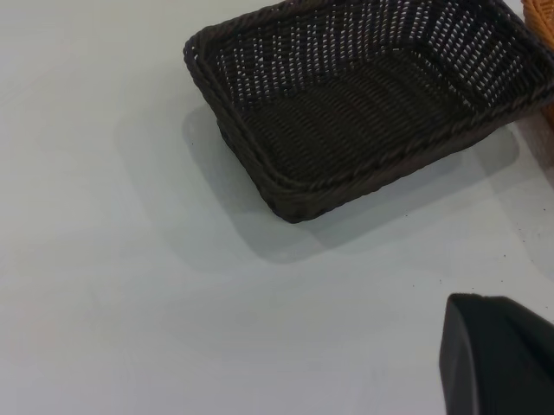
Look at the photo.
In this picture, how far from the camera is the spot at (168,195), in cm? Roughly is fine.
Around 48 centimetres.
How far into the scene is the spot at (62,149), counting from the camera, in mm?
Close to 494 millimetres.
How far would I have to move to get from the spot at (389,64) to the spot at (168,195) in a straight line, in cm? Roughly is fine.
Around 27 centimetres, point to point.
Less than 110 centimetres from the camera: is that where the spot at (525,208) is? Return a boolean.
True
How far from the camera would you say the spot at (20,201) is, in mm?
It's 458 millimetres away.
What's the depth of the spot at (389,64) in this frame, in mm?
The camera is 556 millimetres from the spot at (389,64).
